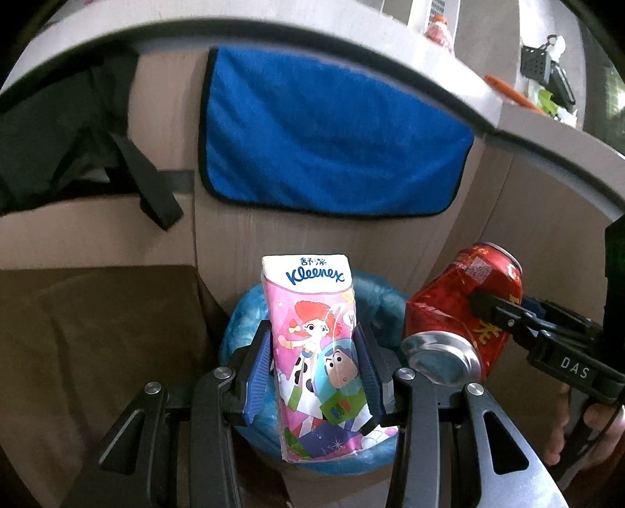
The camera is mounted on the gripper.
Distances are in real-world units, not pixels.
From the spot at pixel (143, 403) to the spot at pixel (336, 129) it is 25.8 cm.
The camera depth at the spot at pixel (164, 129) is 17.3 cm.
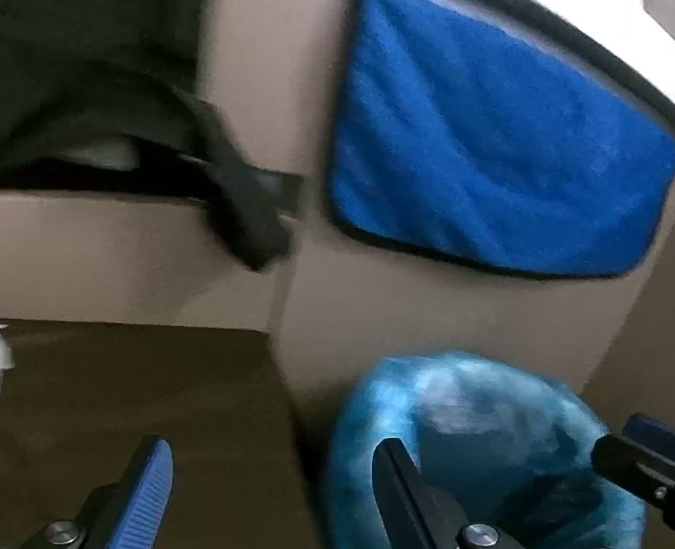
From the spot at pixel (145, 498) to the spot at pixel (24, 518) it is 13.3 cm.
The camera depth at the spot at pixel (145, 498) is 8.4 cm.
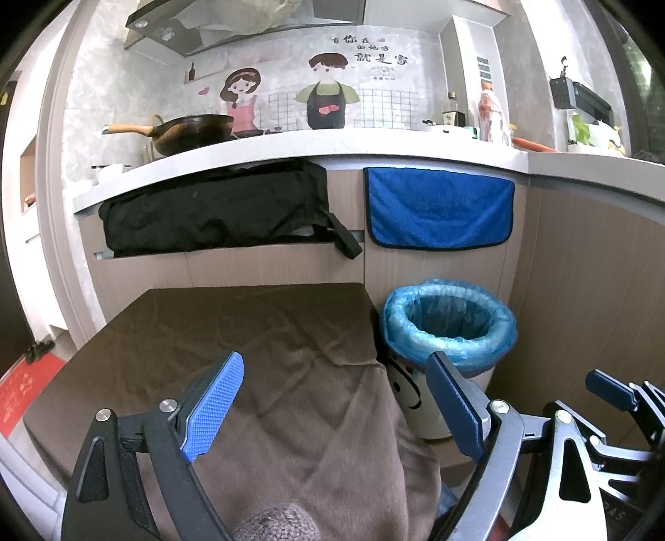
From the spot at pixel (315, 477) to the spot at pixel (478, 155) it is 59.8 cm.
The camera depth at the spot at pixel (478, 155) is 42.8 cm.
